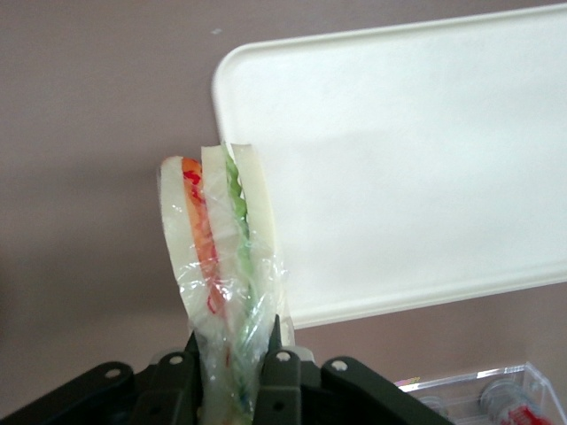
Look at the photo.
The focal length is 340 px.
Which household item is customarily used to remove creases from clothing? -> A clothes iron
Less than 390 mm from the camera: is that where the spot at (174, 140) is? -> Yep.
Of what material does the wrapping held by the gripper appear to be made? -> Clear plastic
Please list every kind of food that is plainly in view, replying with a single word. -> Sandwich
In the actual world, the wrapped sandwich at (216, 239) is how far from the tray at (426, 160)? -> About 258 mm.
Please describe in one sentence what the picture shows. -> A black gripper holds a wrapped sandwich beside a white tray on a brownish surface, with part of a clear container visible in the lower right corner.
